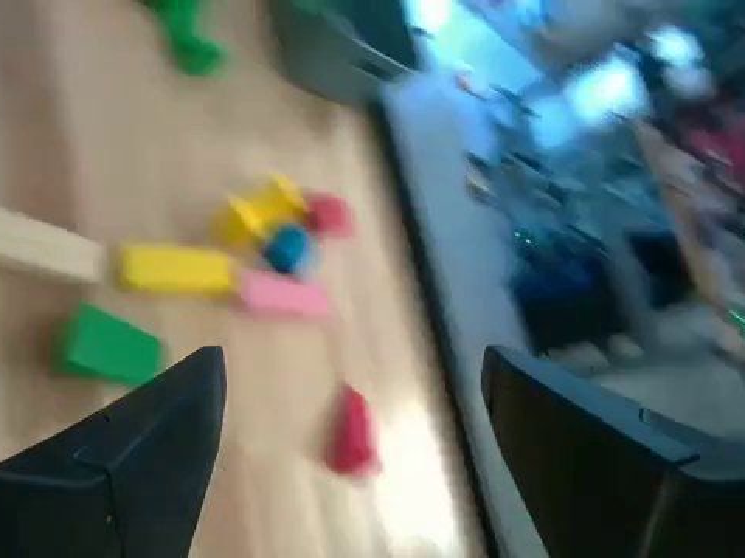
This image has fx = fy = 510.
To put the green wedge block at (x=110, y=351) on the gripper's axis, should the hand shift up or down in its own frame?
down
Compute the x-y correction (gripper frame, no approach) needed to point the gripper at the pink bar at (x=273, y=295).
left 4 cm, down 7 cm
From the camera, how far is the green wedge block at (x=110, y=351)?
~25 cm
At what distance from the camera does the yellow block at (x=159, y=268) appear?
~29 cm
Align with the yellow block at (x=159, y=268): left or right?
left
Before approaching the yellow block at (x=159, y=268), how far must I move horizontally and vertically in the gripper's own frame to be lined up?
left 10 cm, down 4 cm
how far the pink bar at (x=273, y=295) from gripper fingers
~24 cm
